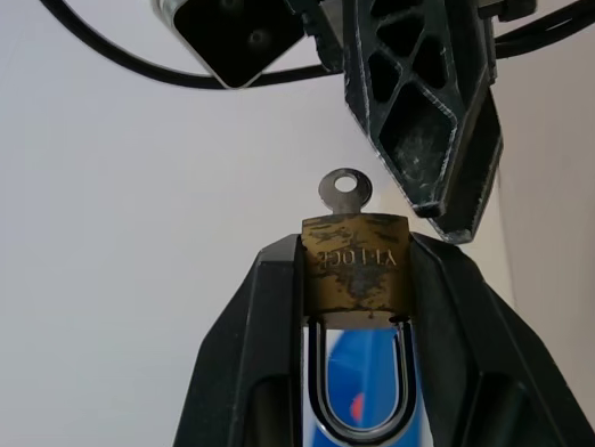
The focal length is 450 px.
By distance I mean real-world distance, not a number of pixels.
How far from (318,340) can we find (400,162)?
0.039m

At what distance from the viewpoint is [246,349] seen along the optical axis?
0.064m

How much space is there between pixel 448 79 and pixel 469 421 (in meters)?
0.055

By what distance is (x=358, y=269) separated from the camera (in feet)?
0.292

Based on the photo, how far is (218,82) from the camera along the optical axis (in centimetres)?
18.8

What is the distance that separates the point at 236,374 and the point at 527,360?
0.134 feet

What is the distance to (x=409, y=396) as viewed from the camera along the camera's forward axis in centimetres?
8.8

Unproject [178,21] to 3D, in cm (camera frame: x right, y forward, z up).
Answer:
(-4.0, 15.1, 6.8)

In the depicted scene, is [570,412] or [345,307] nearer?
[570,412]

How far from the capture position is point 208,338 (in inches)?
2.69

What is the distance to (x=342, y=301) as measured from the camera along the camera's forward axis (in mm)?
87

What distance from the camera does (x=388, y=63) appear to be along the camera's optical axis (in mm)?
81

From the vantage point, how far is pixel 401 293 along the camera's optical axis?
8.8cm

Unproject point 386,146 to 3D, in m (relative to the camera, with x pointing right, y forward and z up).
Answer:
(0.018, 0.088, 0.015)

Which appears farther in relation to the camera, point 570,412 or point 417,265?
point 417,265

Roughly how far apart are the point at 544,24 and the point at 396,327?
0.389 feet

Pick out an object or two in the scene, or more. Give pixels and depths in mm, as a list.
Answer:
- brass padlock (353, 271): 89 mm
